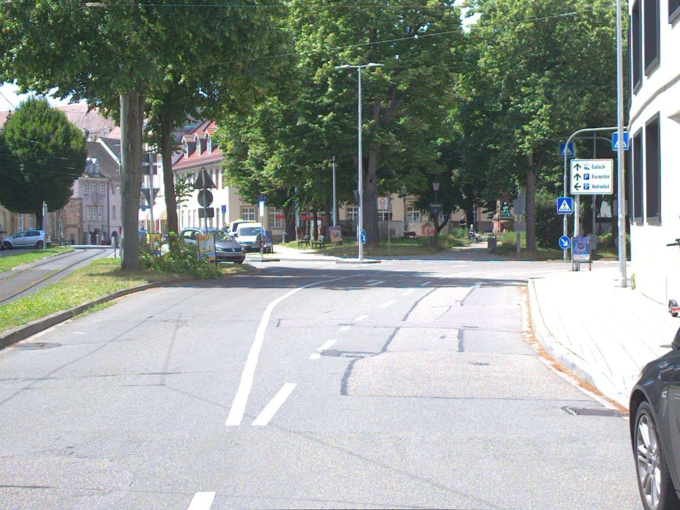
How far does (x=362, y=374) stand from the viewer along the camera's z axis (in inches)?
616

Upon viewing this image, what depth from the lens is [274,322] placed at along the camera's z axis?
81.0 feet

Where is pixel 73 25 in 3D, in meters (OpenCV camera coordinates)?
(-7.17, -6.14, 39.30)

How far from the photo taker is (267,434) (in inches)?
430

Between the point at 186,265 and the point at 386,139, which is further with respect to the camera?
the point at 386,139

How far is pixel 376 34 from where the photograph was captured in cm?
7459

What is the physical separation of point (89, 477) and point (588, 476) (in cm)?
314

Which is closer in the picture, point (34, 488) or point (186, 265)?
point (34, 488)

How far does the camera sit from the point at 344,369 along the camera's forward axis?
53.1 feet

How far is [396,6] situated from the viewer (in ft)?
238

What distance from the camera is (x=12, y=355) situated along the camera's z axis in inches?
755

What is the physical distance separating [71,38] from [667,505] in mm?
34495

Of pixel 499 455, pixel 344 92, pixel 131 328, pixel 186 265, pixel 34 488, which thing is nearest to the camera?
pixel 34 488

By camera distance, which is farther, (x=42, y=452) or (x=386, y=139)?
(x=386, y=139)

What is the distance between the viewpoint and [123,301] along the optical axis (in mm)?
31292

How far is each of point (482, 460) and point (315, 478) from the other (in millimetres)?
1321

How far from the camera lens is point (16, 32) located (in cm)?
3863

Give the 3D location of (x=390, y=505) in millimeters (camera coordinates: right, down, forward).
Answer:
(283, 1391, 8133)

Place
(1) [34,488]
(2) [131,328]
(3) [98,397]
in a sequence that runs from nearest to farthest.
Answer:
1. (1) [34,488]
2. (3) [98,397]
3. (2) [131,328]

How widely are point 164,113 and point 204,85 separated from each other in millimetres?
2356

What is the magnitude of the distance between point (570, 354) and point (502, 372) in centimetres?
183

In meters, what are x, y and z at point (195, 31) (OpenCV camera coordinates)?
(-4.02, -6.19, 40.68)

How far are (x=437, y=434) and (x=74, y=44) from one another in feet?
102
